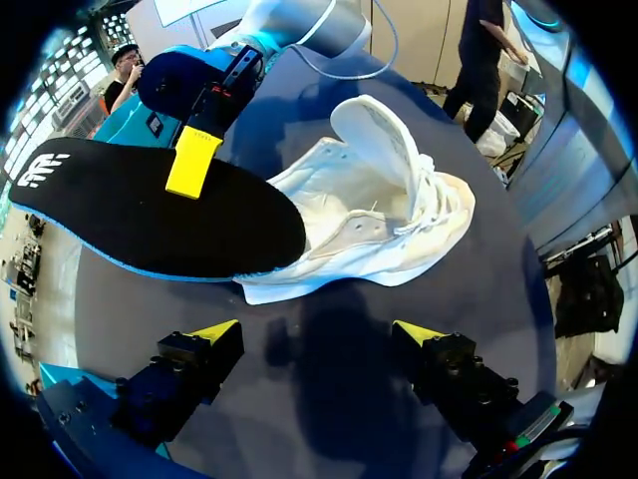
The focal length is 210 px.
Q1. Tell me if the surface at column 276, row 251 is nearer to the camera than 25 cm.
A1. Yes

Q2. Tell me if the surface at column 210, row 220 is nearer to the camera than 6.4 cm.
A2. No

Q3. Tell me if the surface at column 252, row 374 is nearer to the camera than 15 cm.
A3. No

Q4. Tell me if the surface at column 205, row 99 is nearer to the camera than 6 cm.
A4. No

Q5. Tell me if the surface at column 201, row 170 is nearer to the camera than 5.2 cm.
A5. No

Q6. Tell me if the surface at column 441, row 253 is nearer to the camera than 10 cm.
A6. No

